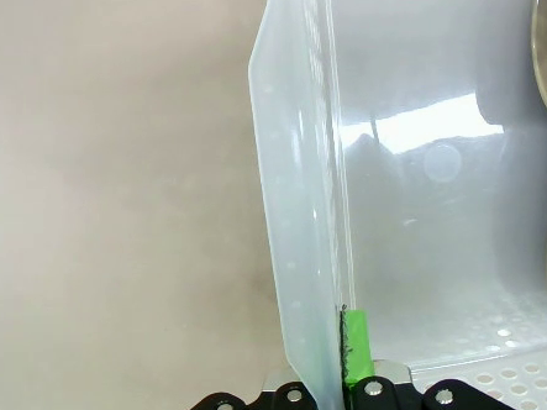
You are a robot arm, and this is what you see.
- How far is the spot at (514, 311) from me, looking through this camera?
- It's about 18.2 cm away.
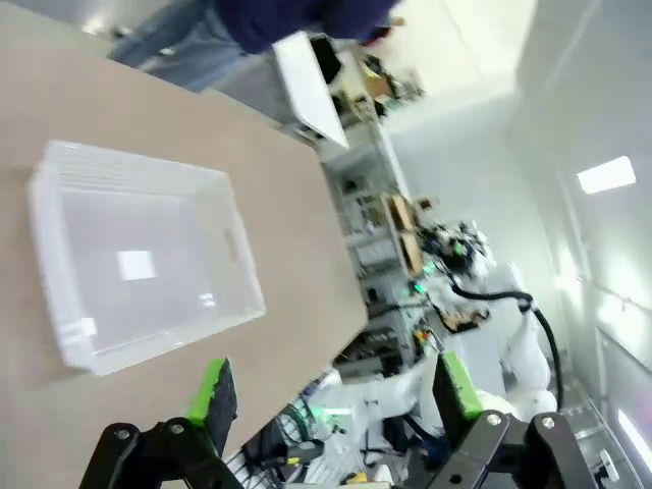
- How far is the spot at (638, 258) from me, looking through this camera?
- It's about 229.2 cm away.
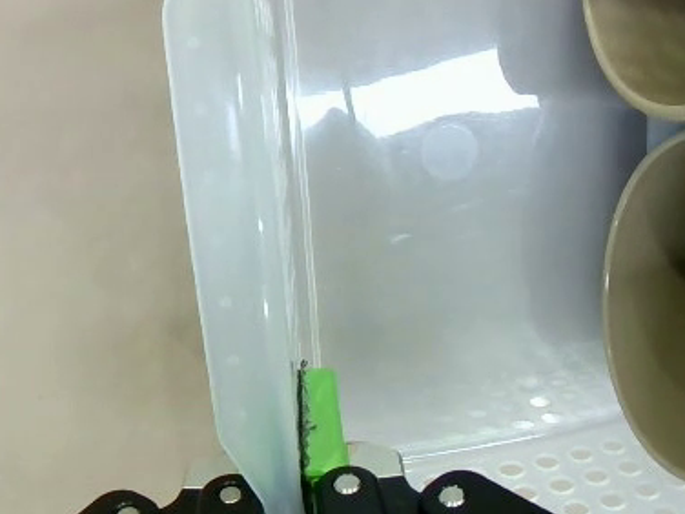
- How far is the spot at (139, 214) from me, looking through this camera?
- It's about 17.6 cm away.
